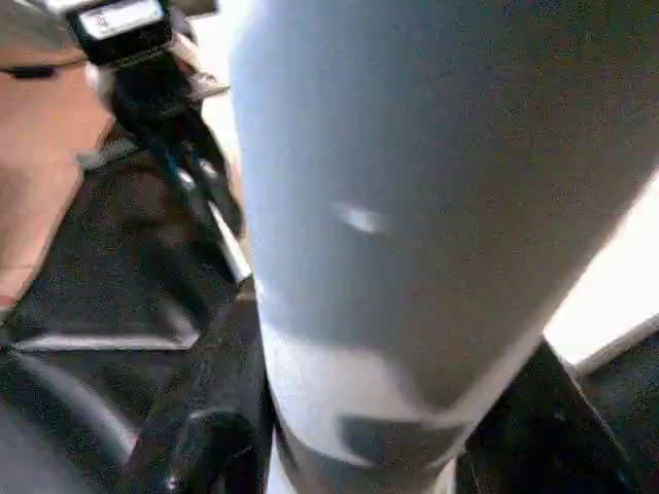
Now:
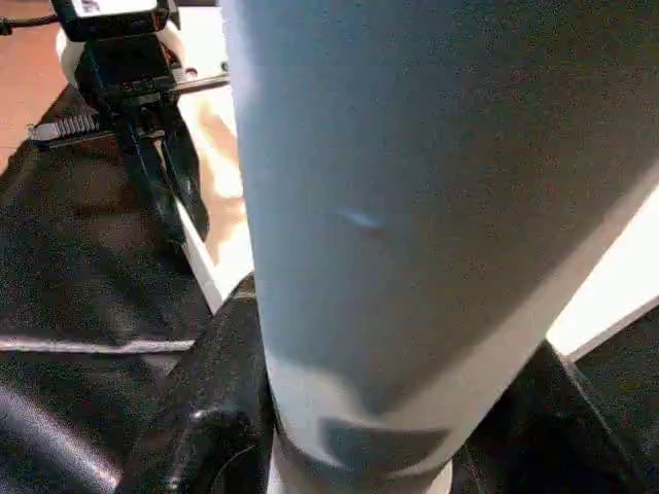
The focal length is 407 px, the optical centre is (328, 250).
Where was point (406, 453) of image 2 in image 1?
on the gripper
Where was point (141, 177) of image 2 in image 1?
[183, 191]
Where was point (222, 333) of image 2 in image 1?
on the gripper
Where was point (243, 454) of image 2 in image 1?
on the gripper
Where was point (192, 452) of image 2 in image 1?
on the gripper
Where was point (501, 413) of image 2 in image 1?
on the gripper
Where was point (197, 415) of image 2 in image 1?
on the gripper
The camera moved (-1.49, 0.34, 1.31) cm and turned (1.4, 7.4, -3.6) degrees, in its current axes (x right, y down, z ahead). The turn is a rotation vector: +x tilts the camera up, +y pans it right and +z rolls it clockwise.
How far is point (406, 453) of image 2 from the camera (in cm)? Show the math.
Match in image 1: it moves with the camera, so can't triangulate
Depth ≈ 7.1 cm
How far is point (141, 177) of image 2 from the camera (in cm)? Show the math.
Match in image 1: (183, 191)
Lens distortion: small
With the camera's turn undone = (183, 191) rotated by (-1.4, -7.4, 3.6) degrees = (125, 187)
Shift in x = 125 − 141 = -16 px
Pixels from centre = 125 − 328 = -203 px
Depth = (focal length × move right − pixels from centre × move ahead) ÷ shift = (407 × (-1.49) − (-203) × 1.31) ÷ (-16) = (-606.43 − (-265.93)) ÷ (-16) = -340.5 ÷ (-16) = 21.3 cm
